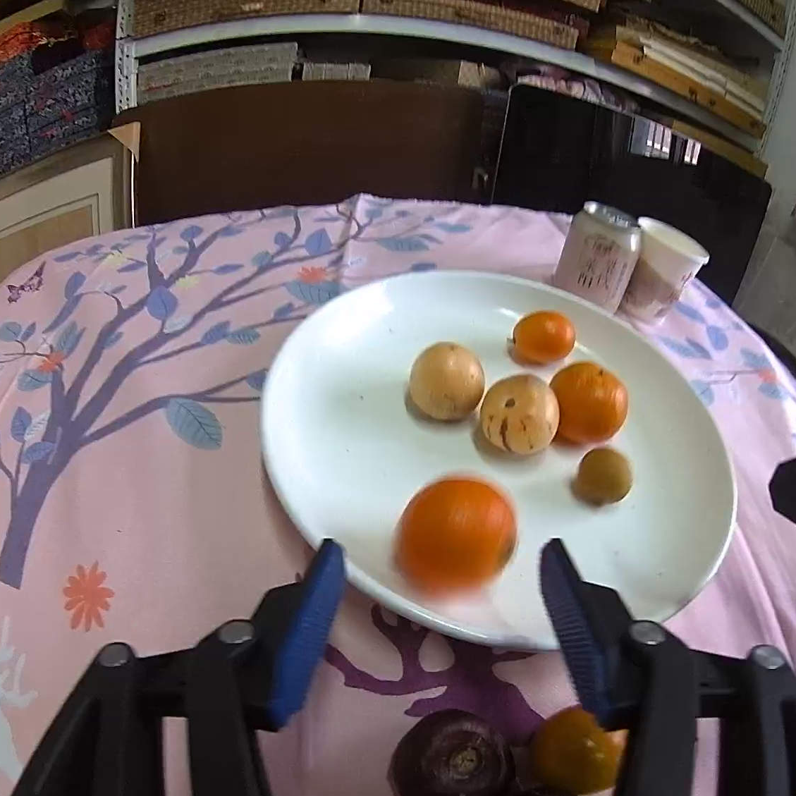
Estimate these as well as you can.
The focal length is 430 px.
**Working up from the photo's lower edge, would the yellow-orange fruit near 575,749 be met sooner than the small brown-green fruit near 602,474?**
yes

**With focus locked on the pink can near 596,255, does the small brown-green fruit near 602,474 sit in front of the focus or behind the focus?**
in front of the focus

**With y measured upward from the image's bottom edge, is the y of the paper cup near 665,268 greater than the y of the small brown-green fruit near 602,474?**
yes

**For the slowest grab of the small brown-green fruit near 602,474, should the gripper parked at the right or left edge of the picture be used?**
left

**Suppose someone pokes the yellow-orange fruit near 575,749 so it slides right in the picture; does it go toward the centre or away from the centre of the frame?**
away from the centre

